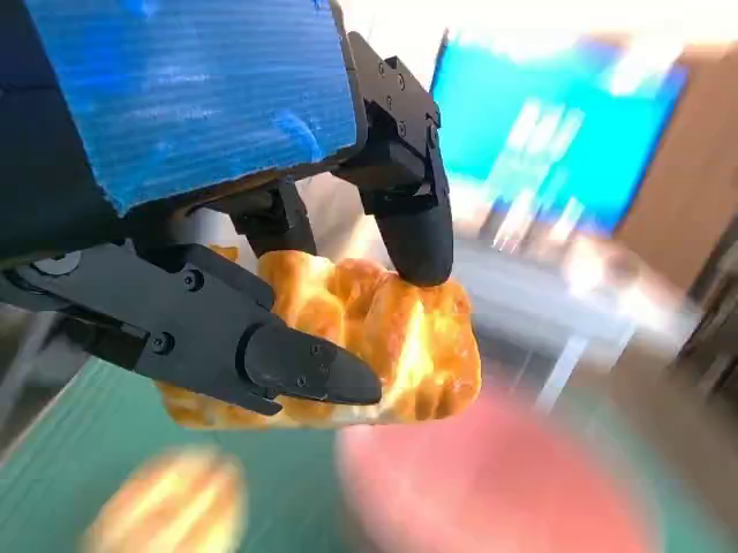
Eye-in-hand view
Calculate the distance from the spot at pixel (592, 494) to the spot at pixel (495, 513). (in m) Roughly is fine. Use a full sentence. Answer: The estimated distance from the spot at pixel (495, 513) to the spot at pixel (592, 494) is 0.07 metres.
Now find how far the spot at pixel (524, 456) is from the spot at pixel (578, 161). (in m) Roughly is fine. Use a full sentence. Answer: The direct distance between the spot at pixel (578, 161) and the spot at pixel (524, 456) works out to 1.13 metres.
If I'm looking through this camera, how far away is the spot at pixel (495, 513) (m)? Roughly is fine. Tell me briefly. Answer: The depth of the spot at pixel (495, 513) is 0.35 metres.
